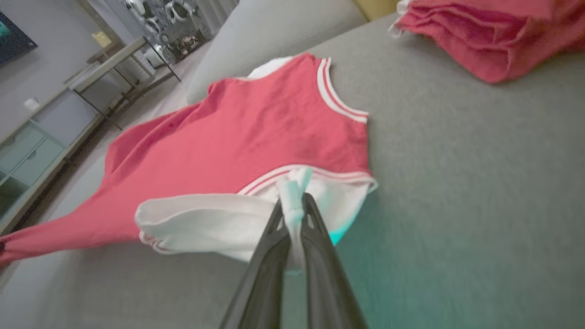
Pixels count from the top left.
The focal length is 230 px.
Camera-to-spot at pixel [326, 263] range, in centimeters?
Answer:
6.7 centimetres
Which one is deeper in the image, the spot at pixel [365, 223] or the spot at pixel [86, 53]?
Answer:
The spot at pixel [86, 53]
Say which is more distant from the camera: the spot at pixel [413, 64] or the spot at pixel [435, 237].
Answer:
The spot at pixel [413, 64]
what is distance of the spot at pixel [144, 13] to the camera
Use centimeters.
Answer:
283.1 centimetres
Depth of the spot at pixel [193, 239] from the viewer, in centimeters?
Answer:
13.1 centimetres
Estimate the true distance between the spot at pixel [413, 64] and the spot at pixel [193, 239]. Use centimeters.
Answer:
25.7 centimetres
